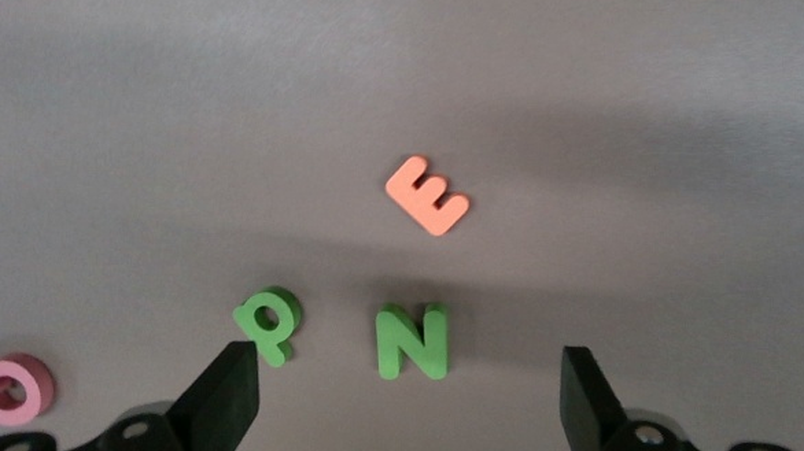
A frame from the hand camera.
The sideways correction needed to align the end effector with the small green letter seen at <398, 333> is 9 millimeters left.
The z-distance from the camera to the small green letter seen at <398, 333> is 225 millimeters.
